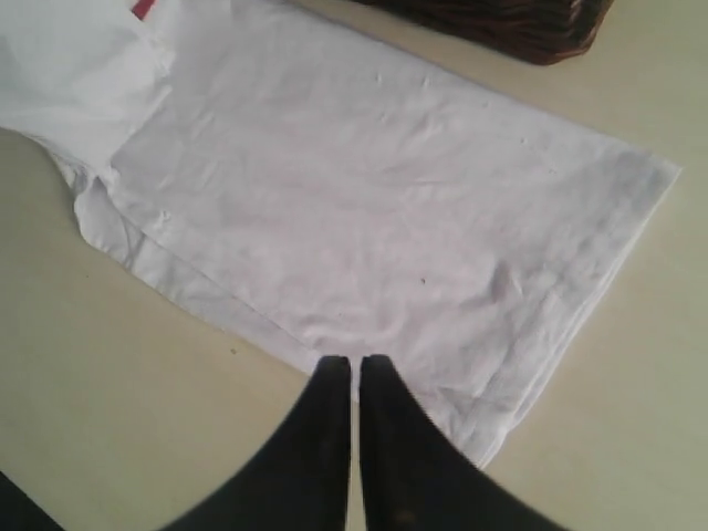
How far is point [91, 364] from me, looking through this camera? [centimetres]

43.2 centimetres

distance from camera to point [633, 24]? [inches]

13.6 inches

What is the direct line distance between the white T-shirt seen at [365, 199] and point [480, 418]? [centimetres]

16.1 centimetres

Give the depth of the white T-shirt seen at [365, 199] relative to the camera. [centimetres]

37.9 centimetres

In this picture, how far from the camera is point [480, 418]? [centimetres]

34.0 centimetres

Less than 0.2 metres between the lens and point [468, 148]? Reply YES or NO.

NO

